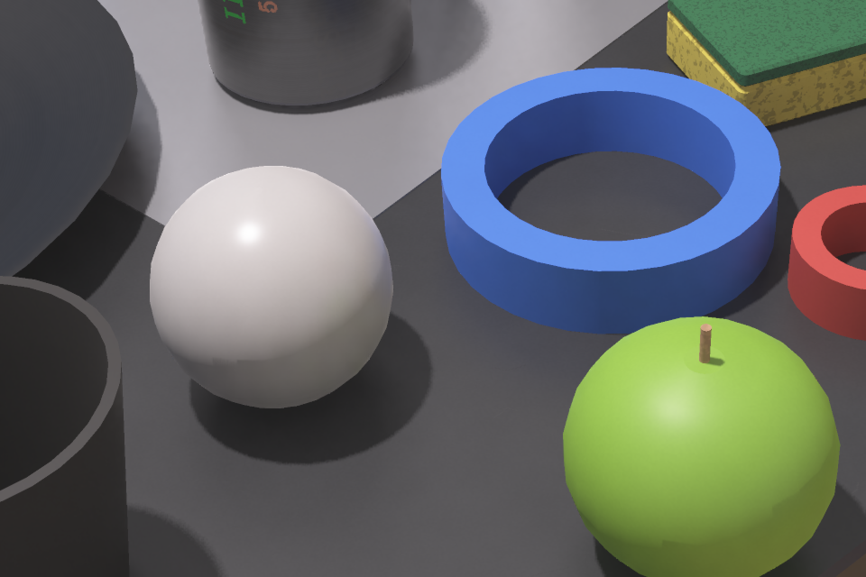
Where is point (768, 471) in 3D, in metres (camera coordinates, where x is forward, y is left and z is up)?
(0.385, -0.076, -0.041)

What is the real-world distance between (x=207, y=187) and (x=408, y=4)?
0.162 meters

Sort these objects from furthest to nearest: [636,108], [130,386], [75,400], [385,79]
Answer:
1. [385,79]
2. [636,108]
3. [130,386]
4. [75,400]

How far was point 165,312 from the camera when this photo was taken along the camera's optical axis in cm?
45.1

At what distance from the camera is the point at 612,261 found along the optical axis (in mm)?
483

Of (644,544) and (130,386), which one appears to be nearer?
(644,544)

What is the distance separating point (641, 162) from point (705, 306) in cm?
7.6

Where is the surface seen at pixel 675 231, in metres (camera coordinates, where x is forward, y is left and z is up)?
(0.491, -0.070, 0.017)

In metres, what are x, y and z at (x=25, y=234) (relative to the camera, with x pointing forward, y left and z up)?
(0.516, 0.123, 0.016)

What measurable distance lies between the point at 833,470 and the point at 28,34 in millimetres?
345

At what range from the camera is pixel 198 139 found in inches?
22.90

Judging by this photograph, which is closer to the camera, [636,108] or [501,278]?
[501,278]

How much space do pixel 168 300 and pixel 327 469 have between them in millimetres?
63

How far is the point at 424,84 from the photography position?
598 millimetres

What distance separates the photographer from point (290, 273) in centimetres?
43.8

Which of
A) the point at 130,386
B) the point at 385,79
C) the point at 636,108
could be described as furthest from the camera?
the point at 385,79

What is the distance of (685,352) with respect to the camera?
1.309 ft

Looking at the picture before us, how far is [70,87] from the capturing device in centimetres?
58.2

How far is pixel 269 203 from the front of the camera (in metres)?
0.445

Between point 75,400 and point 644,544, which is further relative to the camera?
point 75,400

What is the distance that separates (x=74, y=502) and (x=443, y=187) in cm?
18.0

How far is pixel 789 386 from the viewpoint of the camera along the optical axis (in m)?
0.395

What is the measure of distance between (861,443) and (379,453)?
0.130 m
